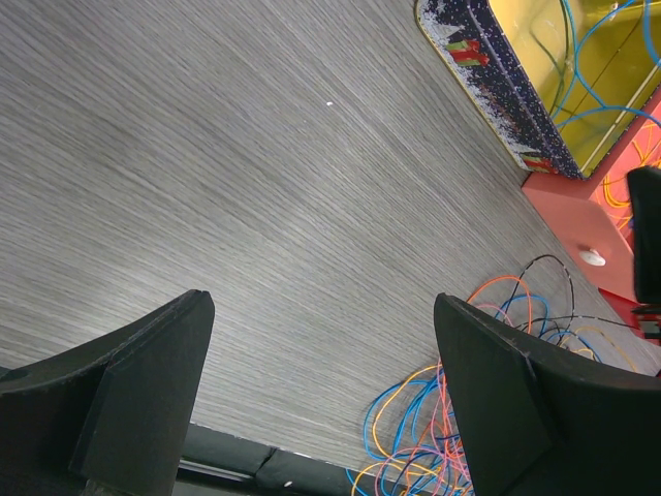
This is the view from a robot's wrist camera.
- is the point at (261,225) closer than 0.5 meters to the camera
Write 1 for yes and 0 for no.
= 1
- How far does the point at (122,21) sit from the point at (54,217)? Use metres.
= 0.098
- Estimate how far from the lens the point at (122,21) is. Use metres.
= 0.183
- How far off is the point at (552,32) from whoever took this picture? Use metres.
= 0.297
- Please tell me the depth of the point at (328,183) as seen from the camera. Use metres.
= 0.256
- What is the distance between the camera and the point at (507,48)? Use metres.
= 0.219
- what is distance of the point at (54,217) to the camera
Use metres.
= 0.195
